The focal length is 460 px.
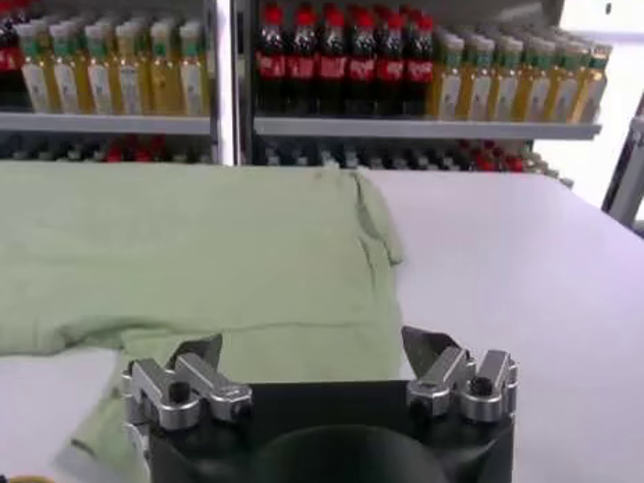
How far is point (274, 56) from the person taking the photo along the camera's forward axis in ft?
3.471

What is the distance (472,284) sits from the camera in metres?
0.419

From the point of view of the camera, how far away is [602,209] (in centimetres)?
121.2

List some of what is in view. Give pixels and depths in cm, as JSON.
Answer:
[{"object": "cloth", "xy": [134, 259], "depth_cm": 41.9}]

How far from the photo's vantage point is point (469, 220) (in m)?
0.532

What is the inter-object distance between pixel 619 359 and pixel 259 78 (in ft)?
3.171

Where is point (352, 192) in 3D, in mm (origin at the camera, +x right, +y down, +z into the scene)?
(37, -60, 575)

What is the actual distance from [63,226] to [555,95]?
3.765 feet

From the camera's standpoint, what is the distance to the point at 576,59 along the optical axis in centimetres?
113.1

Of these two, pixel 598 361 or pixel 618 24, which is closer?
pixel 598 361

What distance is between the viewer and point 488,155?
1.325m

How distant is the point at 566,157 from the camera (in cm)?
187.2

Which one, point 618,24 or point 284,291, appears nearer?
point 284,291

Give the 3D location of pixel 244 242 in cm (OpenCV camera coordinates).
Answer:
(-7.8, 0.1, 45.5)

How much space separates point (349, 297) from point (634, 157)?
993mm

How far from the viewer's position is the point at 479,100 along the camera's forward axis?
45.31 inches

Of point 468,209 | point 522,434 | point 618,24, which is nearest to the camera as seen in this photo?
point 522,434

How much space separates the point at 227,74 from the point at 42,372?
0.789m
